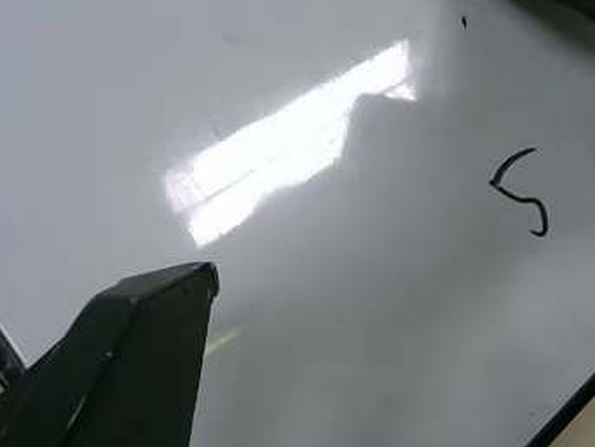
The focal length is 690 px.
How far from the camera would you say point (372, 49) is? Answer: Its depth is about 181 millimeters.
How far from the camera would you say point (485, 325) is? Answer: Its depth is about 171 millimeters.
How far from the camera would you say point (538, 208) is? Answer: Its depth is about 186 millimeters.
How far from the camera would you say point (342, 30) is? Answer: Its depth is about 179 millimeters.
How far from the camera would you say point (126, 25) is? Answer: Its depth is about 158 millimeters.
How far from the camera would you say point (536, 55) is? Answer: Its depth is about 198 millimeters.
